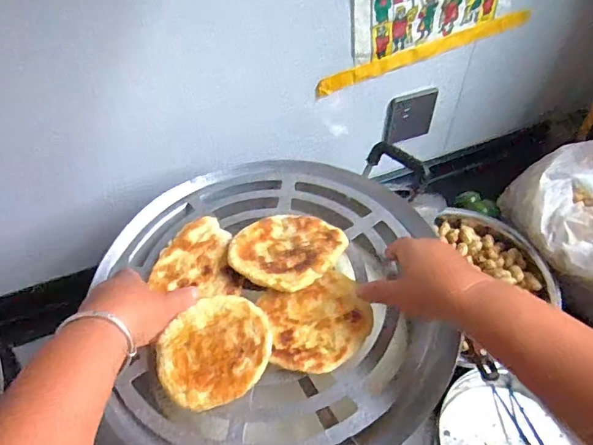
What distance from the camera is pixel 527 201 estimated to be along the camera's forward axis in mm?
688

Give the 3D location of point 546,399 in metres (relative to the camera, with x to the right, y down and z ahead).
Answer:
(0.173, 0.122, 0.318)

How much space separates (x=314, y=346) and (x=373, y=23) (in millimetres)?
418

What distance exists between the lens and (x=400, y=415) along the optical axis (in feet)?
1.335

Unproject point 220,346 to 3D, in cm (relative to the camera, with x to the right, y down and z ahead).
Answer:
(-6.9, 11.3, 41.7)

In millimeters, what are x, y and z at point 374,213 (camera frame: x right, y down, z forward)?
(93, -11, 547)

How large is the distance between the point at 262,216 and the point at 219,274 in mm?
95

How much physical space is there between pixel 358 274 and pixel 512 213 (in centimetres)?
35.5

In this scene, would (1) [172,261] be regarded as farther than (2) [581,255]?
No

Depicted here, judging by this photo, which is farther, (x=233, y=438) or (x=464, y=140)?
(x=464, y=140)

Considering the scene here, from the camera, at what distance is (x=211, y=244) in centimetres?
51.1

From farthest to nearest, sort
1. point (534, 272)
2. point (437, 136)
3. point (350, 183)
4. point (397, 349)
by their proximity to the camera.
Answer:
point (437, 136) > point (534, 272) > point (350, 183) > point (397, 349)

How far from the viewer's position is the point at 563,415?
310mm

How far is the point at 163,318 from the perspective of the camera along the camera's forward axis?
39.6cm

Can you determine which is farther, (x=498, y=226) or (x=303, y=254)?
(x=498, y=226)

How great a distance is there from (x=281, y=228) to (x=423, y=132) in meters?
0.385

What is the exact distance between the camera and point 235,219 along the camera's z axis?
547 mm

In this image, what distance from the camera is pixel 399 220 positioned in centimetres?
54.2

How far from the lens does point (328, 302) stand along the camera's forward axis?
459mm

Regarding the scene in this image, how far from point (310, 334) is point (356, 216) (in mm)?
165

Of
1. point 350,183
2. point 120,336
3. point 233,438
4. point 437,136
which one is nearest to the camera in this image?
point 120,336

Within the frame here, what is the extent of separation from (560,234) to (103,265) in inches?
22.43

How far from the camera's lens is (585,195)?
2.117ft
